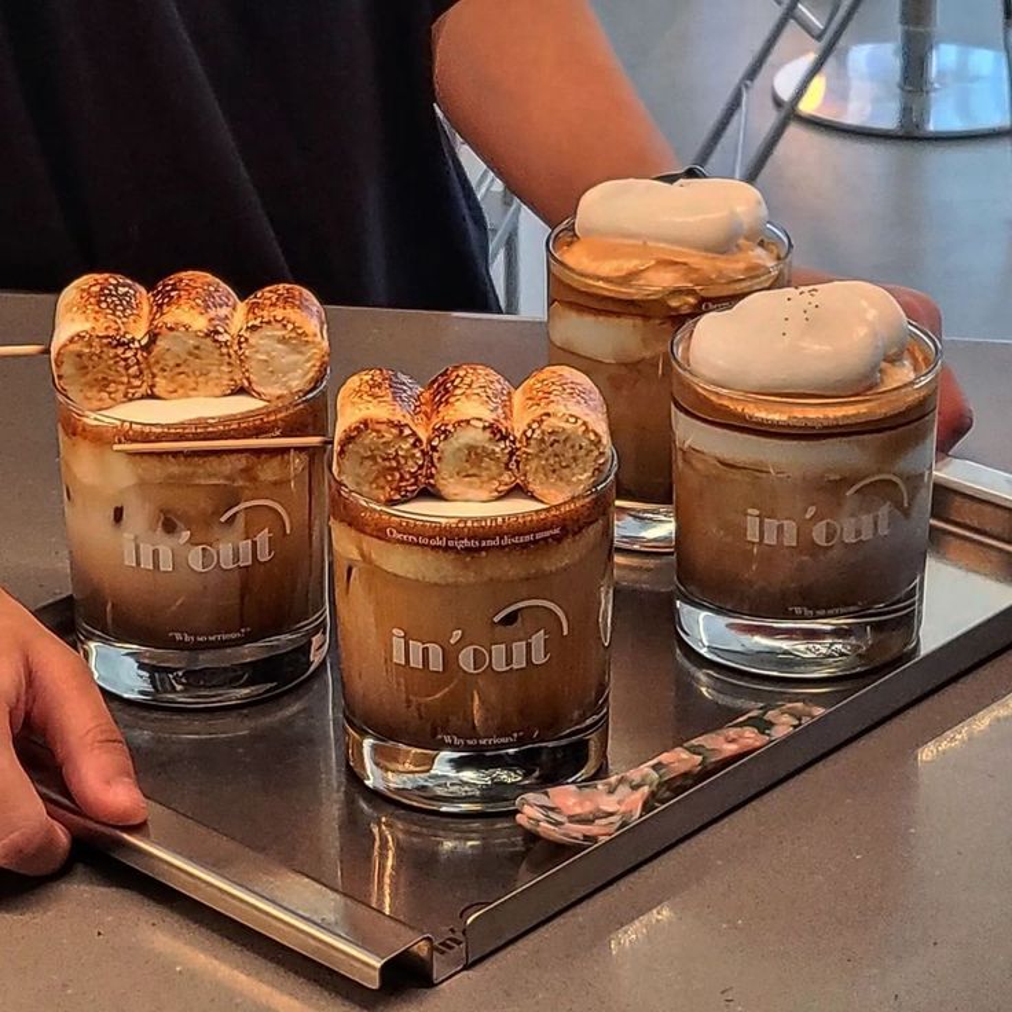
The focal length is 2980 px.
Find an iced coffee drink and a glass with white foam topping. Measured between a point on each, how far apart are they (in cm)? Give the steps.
Iced coffee drink: at (472, 585), depth ≈ 81.3 cm
Glass with white foam topping: at (802, 480), depth ≈ 88.0 cm
Offset in the image plane ≈ 10.1 cm
Depth offset = 88.0 - 81.3 = 6.7 cm
Straight-line distance = sqrt(offset in the image plane^2 + depth offset^2) = sqrt(10.1^2 + 6.7^2) = 12.1 cm
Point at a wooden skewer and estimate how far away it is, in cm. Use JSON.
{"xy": [223, 444], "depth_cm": 86.2}
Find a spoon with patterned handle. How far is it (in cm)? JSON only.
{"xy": [652, 780], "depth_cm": 84.5}
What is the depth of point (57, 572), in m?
1.003
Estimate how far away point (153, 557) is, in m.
0.880
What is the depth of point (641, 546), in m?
1.002
